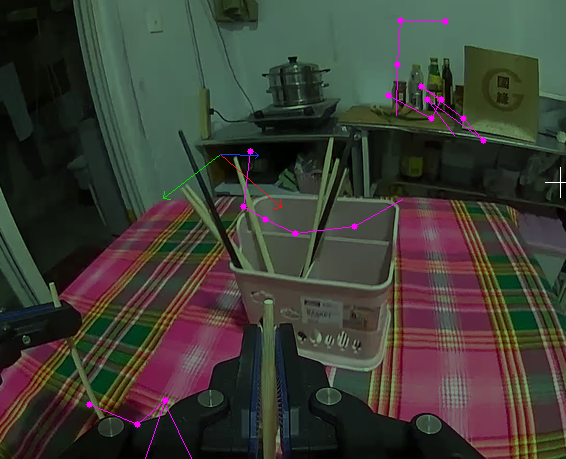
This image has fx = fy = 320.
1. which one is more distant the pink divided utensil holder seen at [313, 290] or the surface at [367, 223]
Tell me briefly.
The surface at [367, 223] is further away.
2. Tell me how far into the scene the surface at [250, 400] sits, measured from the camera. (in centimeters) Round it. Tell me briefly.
That's 7 cm.
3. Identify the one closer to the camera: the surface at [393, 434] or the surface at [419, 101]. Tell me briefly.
The surface at [393, 434] is in front.
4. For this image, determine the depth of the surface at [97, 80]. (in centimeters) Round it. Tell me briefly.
Approximately 105 cm.
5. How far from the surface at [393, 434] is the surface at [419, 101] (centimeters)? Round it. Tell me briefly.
It comes to 157 cm.
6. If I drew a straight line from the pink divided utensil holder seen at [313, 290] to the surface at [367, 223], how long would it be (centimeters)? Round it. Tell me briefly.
I get 10 cm.
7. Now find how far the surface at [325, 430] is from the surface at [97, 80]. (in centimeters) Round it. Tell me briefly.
They're about 141 cm apart.
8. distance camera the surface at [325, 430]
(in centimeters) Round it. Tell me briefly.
Approximately 7 cm.
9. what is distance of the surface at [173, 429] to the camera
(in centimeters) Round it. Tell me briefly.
I'd say 6 cm.
